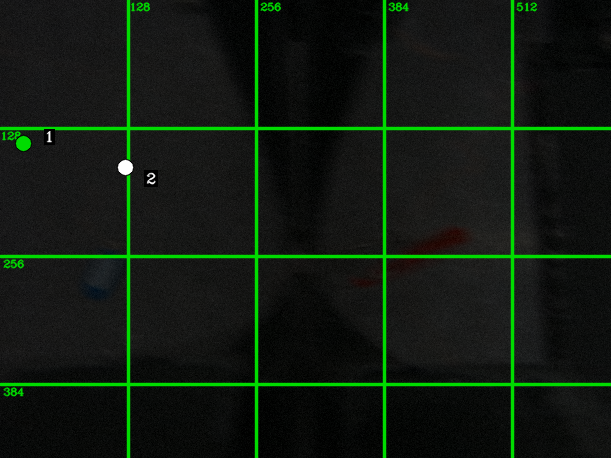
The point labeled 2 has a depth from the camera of 40.4 cm.
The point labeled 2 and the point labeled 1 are 14.0 cm apart.
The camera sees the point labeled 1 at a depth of 44.6 cm.
